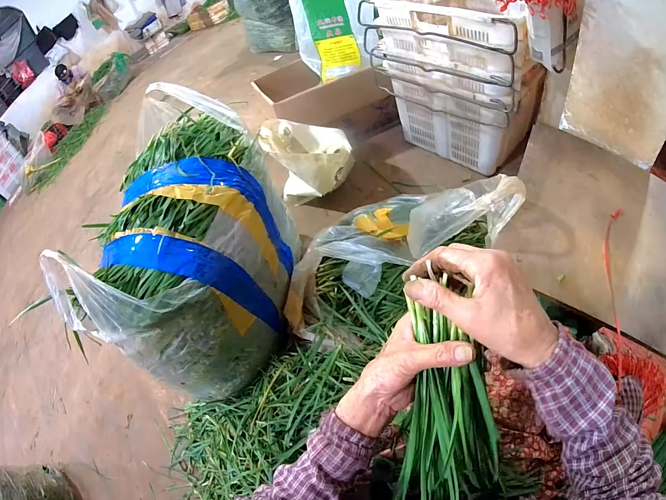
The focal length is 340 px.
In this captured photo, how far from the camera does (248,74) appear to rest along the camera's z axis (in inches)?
81.07

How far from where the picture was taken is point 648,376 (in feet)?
1.739

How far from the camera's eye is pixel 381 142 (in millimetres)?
1258

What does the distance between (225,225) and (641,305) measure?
2.465 feet

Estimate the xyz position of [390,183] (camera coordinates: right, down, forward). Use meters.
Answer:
(0.200, -0.237, 1.163)

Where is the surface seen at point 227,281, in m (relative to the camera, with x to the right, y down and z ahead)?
(-0.187, 0.052, 0.570)

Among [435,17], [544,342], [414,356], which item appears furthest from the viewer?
[435,17]

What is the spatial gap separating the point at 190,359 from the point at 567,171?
0.846 m

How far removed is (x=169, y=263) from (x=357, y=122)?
902 millimetres

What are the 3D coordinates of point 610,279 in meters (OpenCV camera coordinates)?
(0.479, 0.038, 0.433)

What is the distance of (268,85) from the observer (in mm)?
1197

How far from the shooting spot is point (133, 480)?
2.528ft

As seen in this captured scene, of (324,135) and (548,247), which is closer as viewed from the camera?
(548,247)

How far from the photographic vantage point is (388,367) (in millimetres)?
276

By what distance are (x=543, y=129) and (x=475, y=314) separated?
0.643m

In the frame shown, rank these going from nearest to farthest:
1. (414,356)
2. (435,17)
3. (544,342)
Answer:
(544,342) → (414,356) → (435,17)

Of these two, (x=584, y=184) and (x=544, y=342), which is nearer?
(x=544, y=342)

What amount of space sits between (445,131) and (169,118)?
0.849 m

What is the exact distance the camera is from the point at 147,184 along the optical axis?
59.7 centimetres

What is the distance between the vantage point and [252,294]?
2.159 feet

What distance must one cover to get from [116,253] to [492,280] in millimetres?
600

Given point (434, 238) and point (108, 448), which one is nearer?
point (434, 238)

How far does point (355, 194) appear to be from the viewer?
1.169 m
